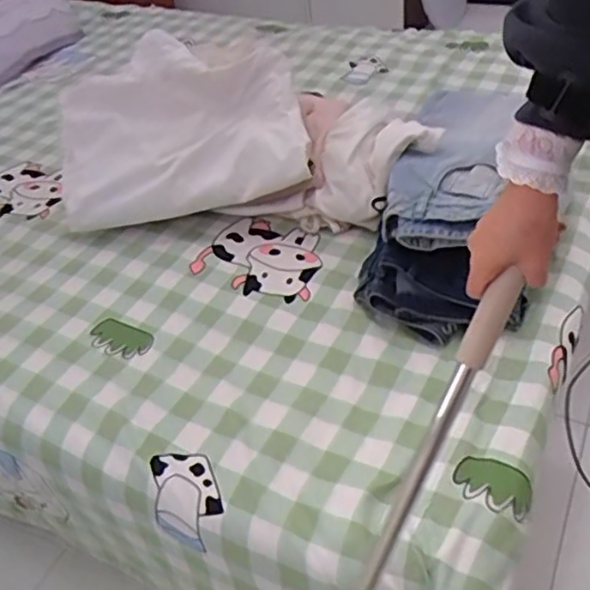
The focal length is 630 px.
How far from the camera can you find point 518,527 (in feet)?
2.29

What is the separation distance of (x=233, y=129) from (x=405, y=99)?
1.881ft

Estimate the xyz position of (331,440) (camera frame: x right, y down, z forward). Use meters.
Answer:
(0.048, 0.190, 0.818)

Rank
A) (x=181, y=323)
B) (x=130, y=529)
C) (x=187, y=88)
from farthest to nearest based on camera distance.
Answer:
(x=187, y=88), (x=181, y=323), (x=130, y=529)

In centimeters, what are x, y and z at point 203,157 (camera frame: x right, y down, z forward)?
(-16.7, -25.1, 114.1)

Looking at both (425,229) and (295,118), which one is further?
(295,118)

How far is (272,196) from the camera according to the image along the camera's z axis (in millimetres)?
1163

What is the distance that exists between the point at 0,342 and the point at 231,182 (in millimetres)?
473

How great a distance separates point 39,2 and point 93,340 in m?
1.81

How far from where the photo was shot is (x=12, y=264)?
1177mm

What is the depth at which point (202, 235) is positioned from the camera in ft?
3.94

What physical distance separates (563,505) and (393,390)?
513 millimetres

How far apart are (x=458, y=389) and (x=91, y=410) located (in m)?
0.56

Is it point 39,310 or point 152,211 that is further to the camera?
point 152,211

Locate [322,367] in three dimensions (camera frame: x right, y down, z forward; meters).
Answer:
(0.039, 0.105, 0.911)

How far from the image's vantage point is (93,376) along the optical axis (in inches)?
37.53

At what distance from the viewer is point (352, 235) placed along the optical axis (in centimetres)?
112.9

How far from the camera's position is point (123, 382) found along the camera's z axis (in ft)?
3.09

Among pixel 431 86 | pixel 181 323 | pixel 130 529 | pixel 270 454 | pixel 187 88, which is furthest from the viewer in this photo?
pixel 431 86

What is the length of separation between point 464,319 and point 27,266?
79.7cm

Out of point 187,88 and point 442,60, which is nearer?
point 187,88

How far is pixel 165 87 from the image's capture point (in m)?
1.12

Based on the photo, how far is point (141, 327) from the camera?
3.355ft
